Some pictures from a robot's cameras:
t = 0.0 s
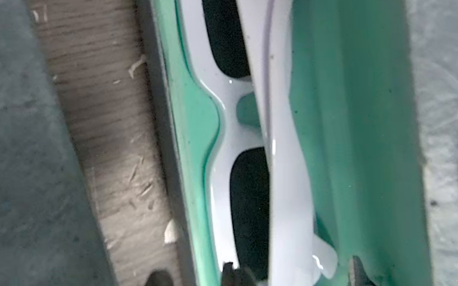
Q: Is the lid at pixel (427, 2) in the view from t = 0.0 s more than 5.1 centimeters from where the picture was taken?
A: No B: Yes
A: B
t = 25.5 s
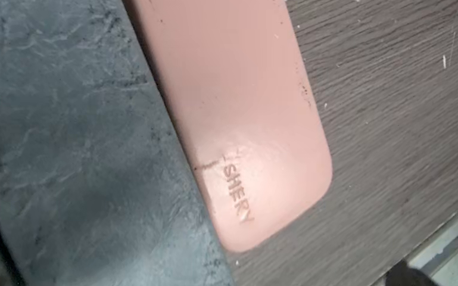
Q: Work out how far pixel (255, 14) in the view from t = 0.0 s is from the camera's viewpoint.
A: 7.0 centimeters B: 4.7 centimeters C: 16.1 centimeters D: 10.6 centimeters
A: D
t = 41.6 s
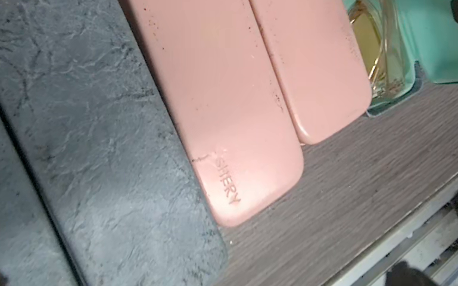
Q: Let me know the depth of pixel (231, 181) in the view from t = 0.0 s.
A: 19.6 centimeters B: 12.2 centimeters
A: B
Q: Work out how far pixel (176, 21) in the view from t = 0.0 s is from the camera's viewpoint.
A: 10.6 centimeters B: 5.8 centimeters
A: A
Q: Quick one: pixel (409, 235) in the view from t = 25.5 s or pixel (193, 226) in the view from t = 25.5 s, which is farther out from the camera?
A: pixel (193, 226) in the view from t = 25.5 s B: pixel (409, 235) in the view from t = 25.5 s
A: B
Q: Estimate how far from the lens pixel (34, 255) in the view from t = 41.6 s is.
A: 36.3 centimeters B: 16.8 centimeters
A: B
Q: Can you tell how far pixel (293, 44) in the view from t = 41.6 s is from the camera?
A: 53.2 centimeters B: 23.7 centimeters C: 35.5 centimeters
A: B
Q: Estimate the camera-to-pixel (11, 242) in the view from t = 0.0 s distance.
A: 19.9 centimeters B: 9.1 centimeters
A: B
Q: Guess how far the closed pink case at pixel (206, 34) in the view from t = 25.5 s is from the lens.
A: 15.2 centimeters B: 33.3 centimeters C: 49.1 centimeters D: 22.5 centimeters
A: A
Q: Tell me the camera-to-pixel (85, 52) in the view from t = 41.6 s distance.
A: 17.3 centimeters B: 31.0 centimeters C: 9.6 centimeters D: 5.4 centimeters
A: A
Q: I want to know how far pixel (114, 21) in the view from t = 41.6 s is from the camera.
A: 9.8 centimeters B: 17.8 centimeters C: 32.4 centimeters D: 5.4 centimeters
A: B
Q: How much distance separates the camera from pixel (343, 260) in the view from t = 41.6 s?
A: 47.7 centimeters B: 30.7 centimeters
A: B
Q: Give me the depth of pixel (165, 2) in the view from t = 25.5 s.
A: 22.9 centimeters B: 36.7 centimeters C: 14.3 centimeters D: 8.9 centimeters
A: C
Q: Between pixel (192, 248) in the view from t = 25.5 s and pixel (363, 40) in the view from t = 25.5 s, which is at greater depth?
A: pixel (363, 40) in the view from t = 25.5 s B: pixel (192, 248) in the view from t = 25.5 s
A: A
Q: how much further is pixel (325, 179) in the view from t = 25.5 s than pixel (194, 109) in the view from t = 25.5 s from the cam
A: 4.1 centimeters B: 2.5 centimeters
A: A
